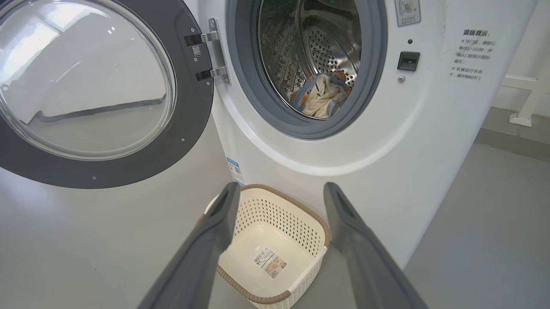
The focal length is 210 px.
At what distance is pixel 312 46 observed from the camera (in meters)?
0.617

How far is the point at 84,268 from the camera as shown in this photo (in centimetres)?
55.9

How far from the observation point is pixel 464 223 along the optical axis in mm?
544

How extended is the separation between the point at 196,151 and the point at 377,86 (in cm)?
89.8

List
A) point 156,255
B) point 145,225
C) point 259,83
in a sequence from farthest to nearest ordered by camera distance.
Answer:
point 145,225
point 156,255
point 259,83

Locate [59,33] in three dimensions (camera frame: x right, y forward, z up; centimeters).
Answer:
(-33.2, 30.3, 18.5)

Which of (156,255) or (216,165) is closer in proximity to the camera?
(156,255)

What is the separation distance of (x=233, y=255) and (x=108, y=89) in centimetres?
46.5

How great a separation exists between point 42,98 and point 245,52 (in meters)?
0.365

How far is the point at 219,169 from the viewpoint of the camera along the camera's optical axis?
88.5 cm

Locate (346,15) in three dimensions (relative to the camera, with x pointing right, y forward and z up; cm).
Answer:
(19.5, 55.3, 37.0)

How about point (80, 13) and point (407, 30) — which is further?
point (80, 13)

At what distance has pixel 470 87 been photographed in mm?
207

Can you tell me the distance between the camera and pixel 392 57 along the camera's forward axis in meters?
0.257

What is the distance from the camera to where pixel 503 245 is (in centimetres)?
48.0

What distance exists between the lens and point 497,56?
182 mm

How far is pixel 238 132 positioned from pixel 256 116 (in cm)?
8.7

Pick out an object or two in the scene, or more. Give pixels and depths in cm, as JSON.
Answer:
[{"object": "cream basket", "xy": [318, 236], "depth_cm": 46.7}, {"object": "white washing machine", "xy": [386, 141], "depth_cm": 31.1}]
